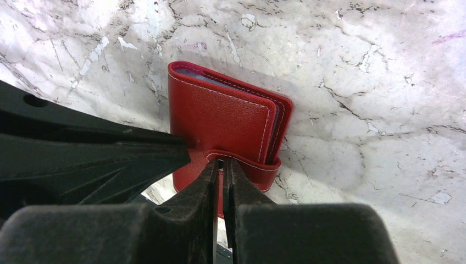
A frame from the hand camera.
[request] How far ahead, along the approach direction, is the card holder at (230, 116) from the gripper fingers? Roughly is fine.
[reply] Approximately 1 centimeter.
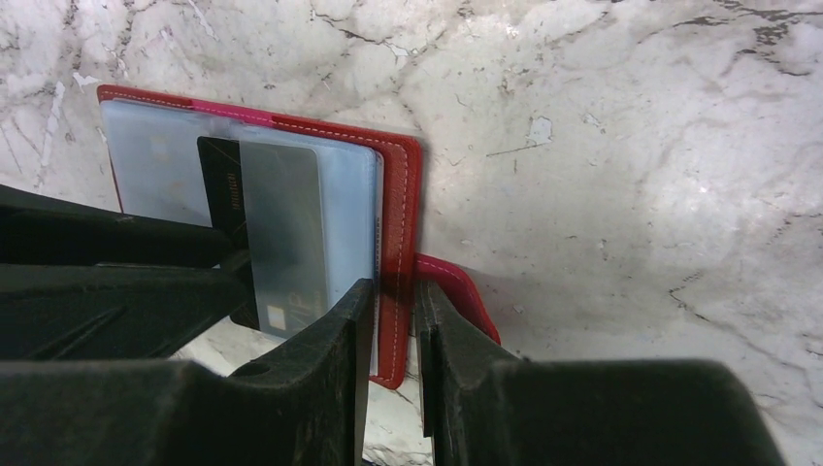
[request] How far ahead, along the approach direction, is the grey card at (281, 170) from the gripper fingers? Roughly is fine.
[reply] Approximately 3 centimeters.
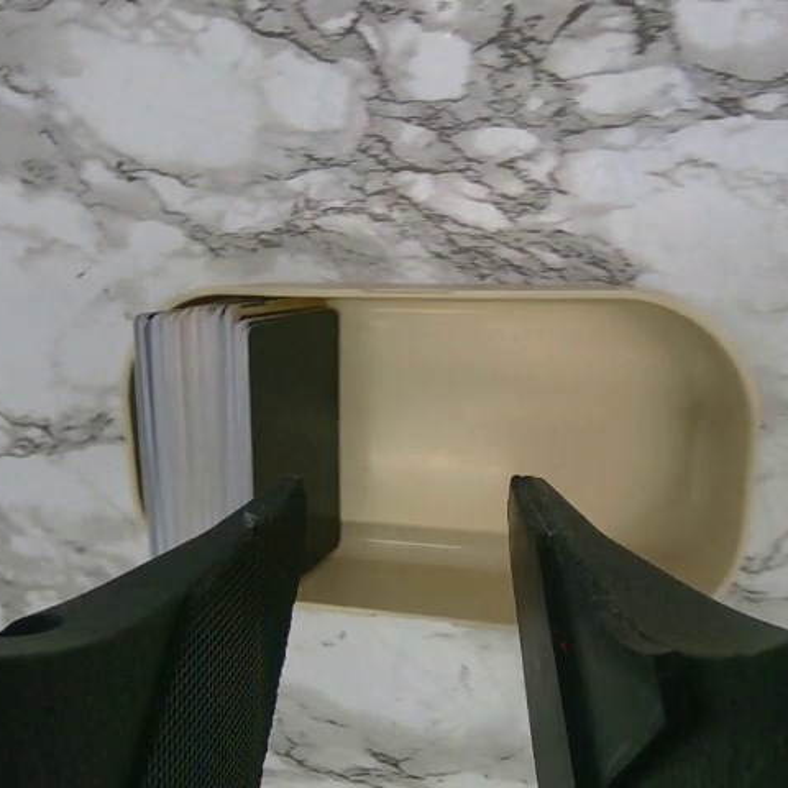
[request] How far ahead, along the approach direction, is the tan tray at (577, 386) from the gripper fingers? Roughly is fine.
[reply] Approximately 7 centimeters.
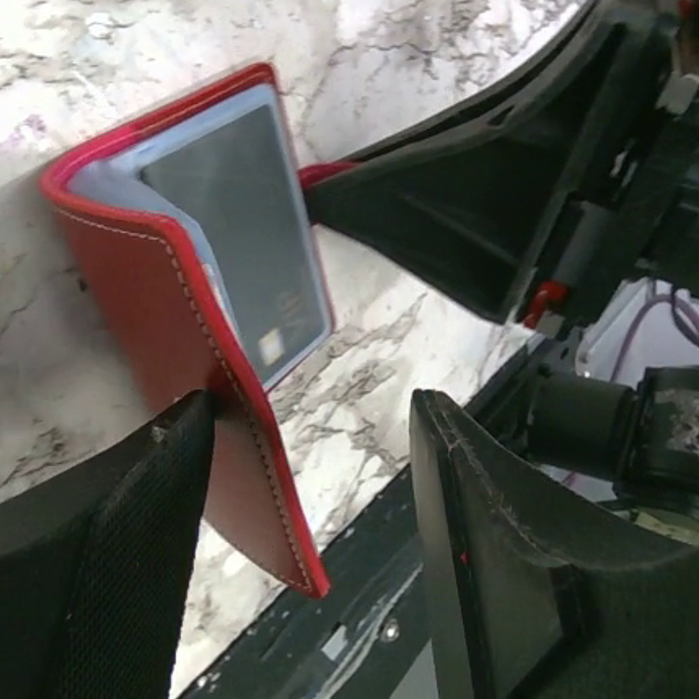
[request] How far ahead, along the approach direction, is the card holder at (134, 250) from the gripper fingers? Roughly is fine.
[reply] Approximately 2 centimeters.
